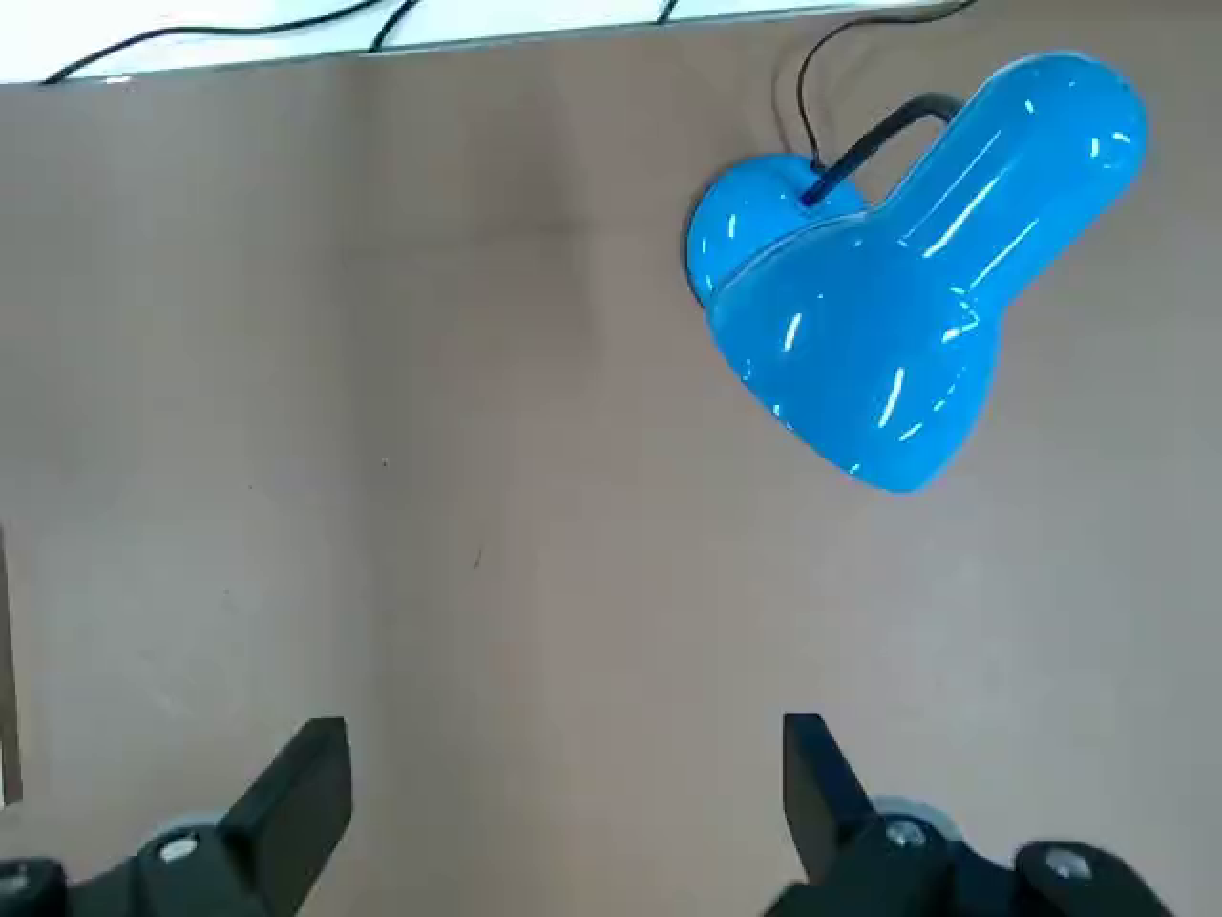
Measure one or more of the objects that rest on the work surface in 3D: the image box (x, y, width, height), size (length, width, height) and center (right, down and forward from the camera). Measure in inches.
- blue desk lamp: [685, 53, 461, 440], [8.6, 4.0, 13.8], [3.9, -4.2, 14.9] in

